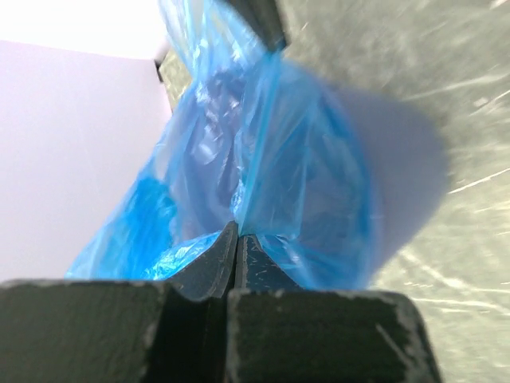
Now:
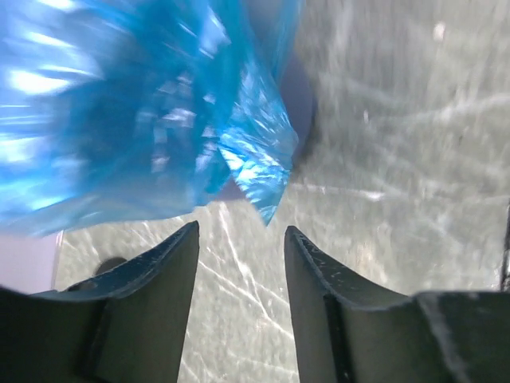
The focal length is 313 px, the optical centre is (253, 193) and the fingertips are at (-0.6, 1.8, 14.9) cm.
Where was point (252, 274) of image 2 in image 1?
[466, 283]
